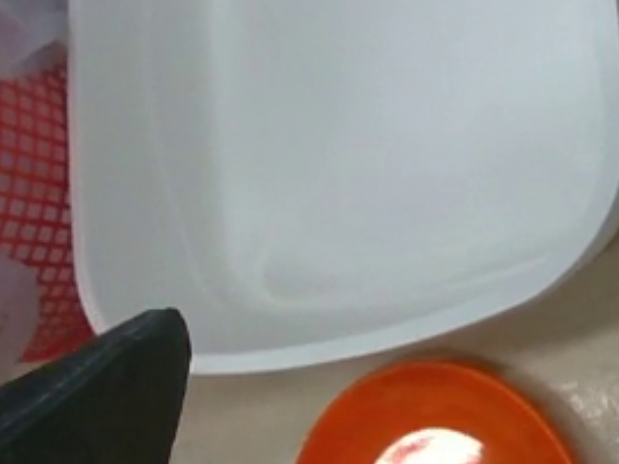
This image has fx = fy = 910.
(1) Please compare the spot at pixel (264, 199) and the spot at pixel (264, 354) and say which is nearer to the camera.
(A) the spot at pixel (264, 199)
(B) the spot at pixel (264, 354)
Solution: B
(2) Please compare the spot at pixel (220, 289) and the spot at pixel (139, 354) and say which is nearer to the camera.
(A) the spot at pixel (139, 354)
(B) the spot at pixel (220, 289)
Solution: A
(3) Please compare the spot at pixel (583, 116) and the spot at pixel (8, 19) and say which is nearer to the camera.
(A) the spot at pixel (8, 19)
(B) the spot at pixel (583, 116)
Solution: B
